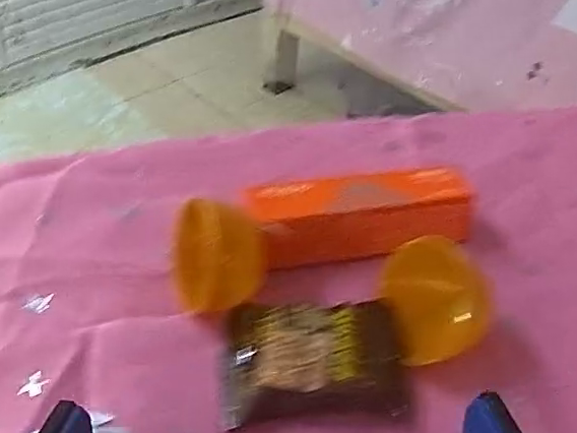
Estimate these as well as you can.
the brown snack wrapper at 295,359 len:
5.9 centimetres
estimated 3D distance, the orange box at 350,217 to the brown snack wrapper at 295,359:
6.4 centimetres
the orange box at 350,217 width (real):
3.3 centimetres
